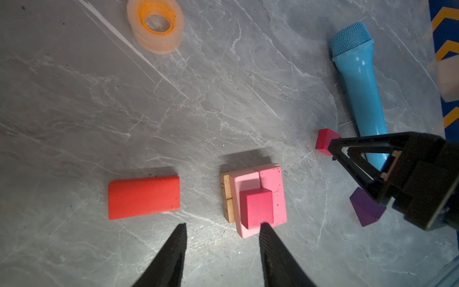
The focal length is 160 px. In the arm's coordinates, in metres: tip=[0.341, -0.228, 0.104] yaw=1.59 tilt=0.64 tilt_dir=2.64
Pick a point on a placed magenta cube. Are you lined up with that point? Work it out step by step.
Placed magenta cube: at (257, 207)
Spot straight below the gripper: (193, 196)
Gap right in the picture ~ 0.054 m
Gap up in the picture ~ -0.005 m
Picture right, in the arm's axes = (cos(yaw), sin(yaw)) = (cos(1.59), sin(1.59)) = (-0.019, 1.000)
Picture up, in the arm's axes = (-sin(yaw), cos(yaw)) = (-1.000, -0.019)
Move = gap right * picture right + gap up * picture up = 0.054 * (-0.019, 1.000) + (-0.005) * (-1.000, -0.019) = (0.004, 0.054) m
Goal = tip + move = (0.341, -0.228) + (0.004, 0.054) = (0.345, -0.174) m
Distance to move = sqrt(0.004**2 + 0.054**2) = 0.054 m
Lined up (within 0.02 m)? 0.054 >= 0.02, so no
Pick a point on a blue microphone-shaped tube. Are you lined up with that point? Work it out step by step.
Blue microphone-shaped tube: at (360, 86)
Spot straight below the gripper: (193, 196)
Gap right in the picture ~ 0.242 m
Gap up in the picture ~ 0.137 m
Picture right, in the arm's axes = (cos(yaw), sin(yaw)) = (cos(1.59), sin(1.59)) = (-0.019, 1.000)
Picture up, in the arm's axes = (-sin(yaw), cos(yaw)) = (-1.000, -0.019)
Move = gap right * picture right + gap up * picture up = 0.242 * (-0.019, 1.000) + 0.137 * (-1.000, -0.019) = (-0.142, 0.239) m
Goal = tip + move = (0.341, -0.228) + (-0.142, 0.239) = (0.199, 0.011) m
Distance to move = sqrt((-0.142)**2 + 0.239**2) = 0.278 m
Lined up (within 0.02 m)? 0.278 >= 0.02, so no
